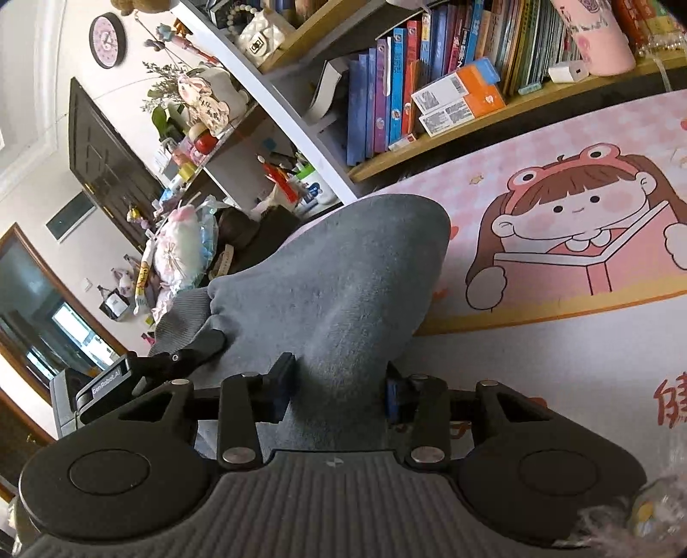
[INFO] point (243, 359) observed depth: 6.9in
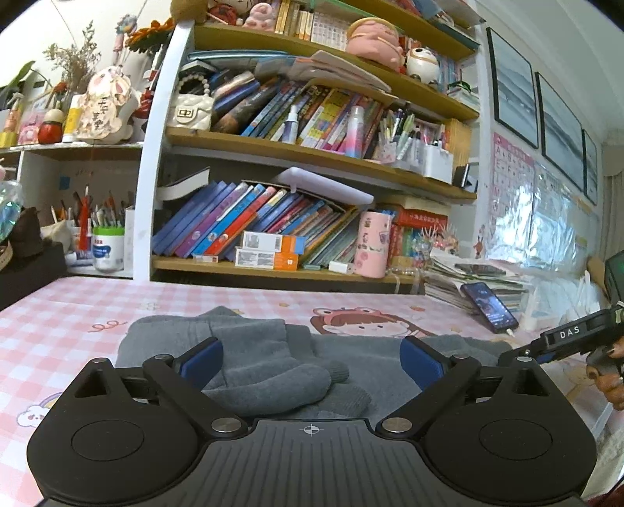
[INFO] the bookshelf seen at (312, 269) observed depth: 28.6in
